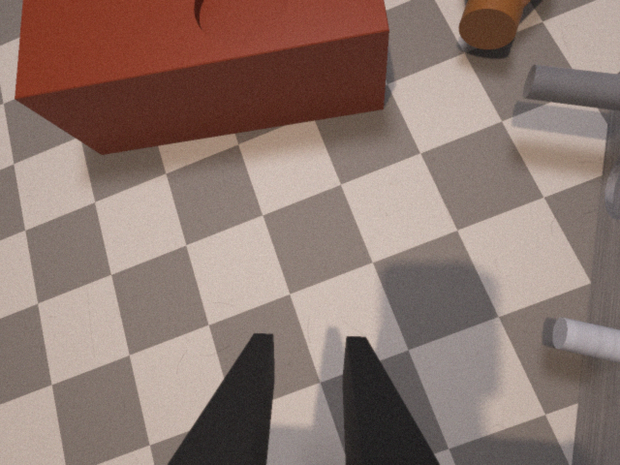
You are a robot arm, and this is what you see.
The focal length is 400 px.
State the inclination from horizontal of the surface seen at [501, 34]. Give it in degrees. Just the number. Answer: 90
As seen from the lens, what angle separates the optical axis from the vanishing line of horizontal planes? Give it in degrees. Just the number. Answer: 75
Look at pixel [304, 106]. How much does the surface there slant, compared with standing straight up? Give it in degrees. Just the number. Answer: 0
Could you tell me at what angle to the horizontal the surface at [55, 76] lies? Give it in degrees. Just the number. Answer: 0
